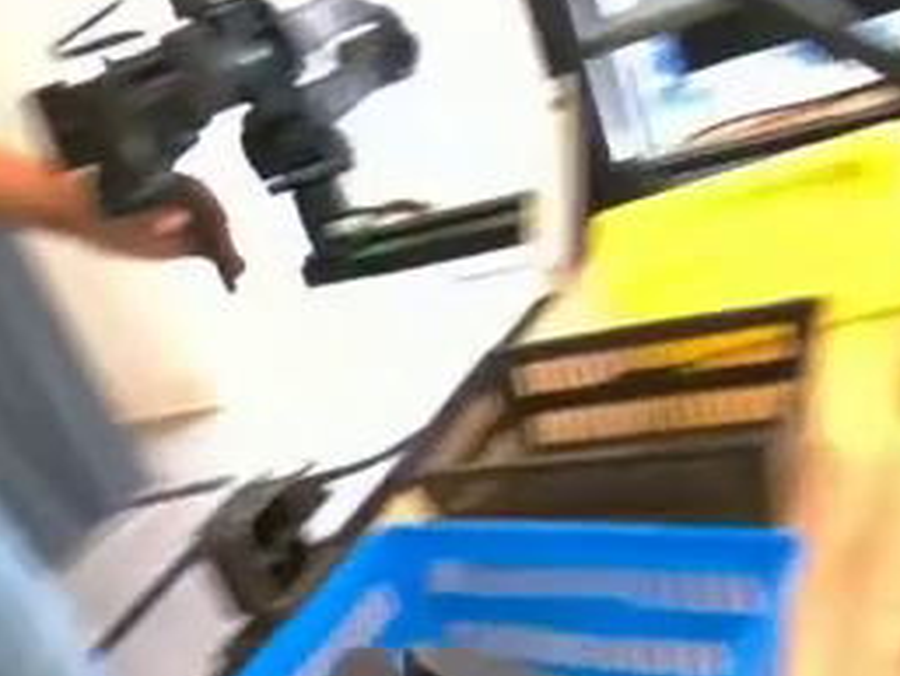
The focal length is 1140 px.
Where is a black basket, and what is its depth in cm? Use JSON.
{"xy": [635, 422], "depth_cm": 50.3}
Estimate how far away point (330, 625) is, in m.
0.39
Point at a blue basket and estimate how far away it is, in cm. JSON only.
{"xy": [628, 604], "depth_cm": 35.4}
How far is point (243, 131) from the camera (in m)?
0.90
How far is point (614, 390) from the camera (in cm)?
50.3
